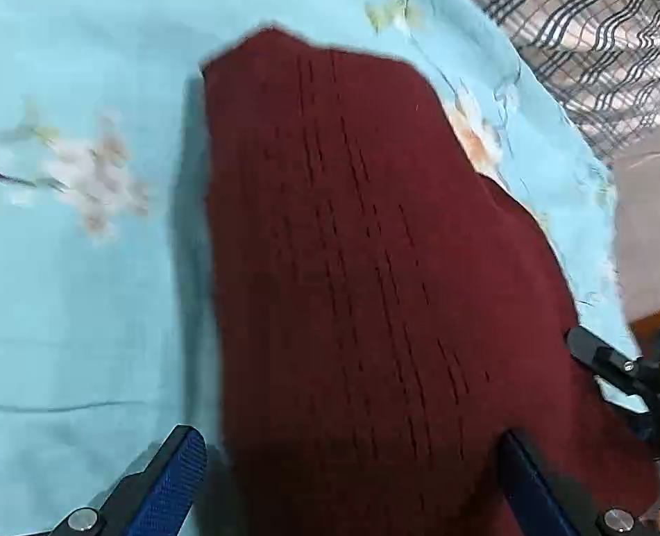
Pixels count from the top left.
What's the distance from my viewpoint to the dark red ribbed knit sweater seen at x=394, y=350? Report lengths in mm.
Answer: 115
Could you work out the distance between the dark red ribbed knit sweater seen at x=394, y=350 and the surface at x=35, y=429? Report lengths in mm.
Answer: 106
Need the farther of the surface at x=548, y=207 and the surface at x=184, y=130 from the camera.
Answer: surface at x=548, y=207
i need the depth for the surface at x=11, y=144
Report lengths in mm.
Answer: 113
